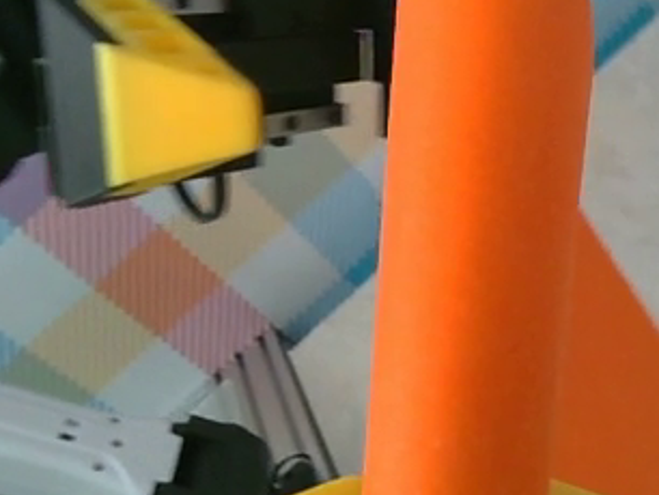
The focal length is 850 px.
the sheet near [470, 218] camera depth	6 centimetres
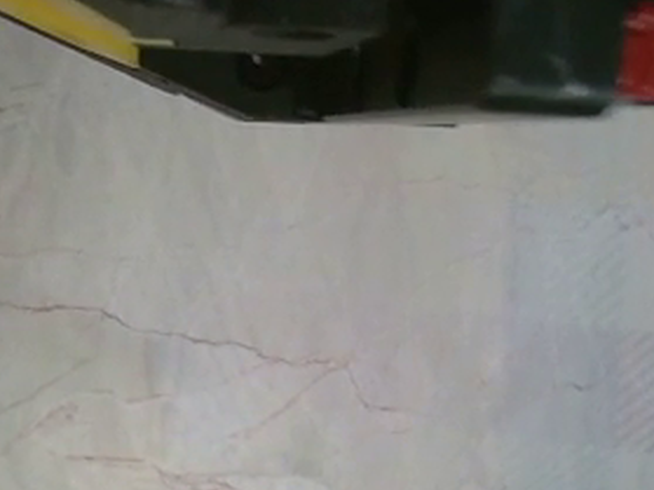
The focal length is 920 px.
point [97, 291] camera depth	15 centimetres
